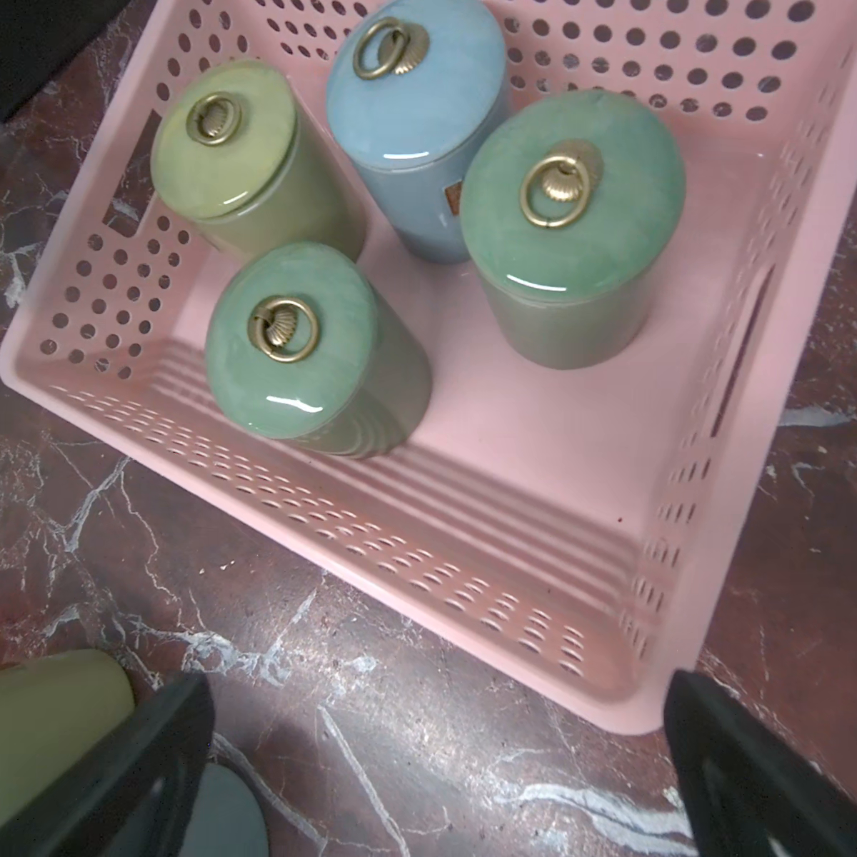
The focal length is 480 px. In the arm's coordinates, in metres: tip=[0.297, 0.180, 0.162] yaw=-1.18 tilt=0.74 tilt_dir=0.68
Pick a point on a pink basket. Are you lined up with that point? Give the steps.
Pink basket: at (544, 528)
Where the gripper would land if lowered vertically: (489, 638)
Offset right in the picture ≈ 0.016 m
Offset up in the picture ≈ 0.037 m
Picture right, in the arm's axes = (cos(yaw), sin(yaw)) = (cos(-1.18), sin(-1.18)) = (0.381, -0.925)
Picture up, in the arm's axes = (-sin(yaw), cos(yaw)) = (0.925, 0.381)
Move = offset right × picture right + offset up × picture up = 0.016 × (0.381, -0.925) + 0.037 × (0.925, 0.381) = (0.040, -0.001) m
Goal = tip + move = (0.297, 0.180) + (0.040, -0.001) = (0.337, 0.179) m
Distance to move = √(0.040² + (-0.001)²) = 0.040 m
Lined up (within 0.02 m)? 0.040 ≥ 0.02, so no
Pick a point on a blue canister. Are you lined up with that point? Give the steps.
Blue canister: at (416, 81)
Where the gripper would land if lowered vertically: (489, 638)
Offset right in the picture ≈ -0.023 m
Offset up in the picture ≈ 0.194 m
Picture right, in the arm's axes = (cos(yaw), sin(yaw)) = (cos(-1.18), sin(-1.18)) = (0.381, -0.925)
Picture up, in the arm's axes = (-sin(yaw), cos(yaw)) = (0.925, 0.381)
Move = offset right × picture right + offset up × picture up = -0.023 × (0.381, -0.925) + 0.194 × (0.925, 0.381) = (0.171, 0.095) m
Goal = tip + move = (0.297, 0.180) + (0.171, 0.095) = (0.468, 0.275) m
Distance to move = √(0.171² + 0.095²) = 0.196 m
Lined up (within 0.02 m)? 0.196 ≥ 0.02, so no
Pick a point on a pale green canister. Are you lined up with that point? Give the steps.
Pale green canister: at (244, 171)
Where the gripper would land if lowered vertically: (489, 638)
Offset right in the picture ≈ -0.104 m
Offset up in the picture ≈ 0.177 m
Picture right, in the arm's axes = (cos(yaw), sin(yaw)) = (cos(-1.18), sin(-1.18)) = (0.381, -0.925)
Picture up, in the arm's axes = (-sin(yaw), cos(yaw)) = (0.925, 0.381)
Move = offset right × picture right + offset up × picture up = -0.104 × (0.381, -0.925) + 0.177 × (0.925, 0.381) = (0.124, 0.164) m
Goal = tip + move = (0.297, 0.180) + (0.124, 0.164) = (0.421, 0.344) m
Distance to move = √(0.124² + 0.164²) = 0.206 m
Lined up (within 0.02 m)? 0.206 ≥ 0.02, so no
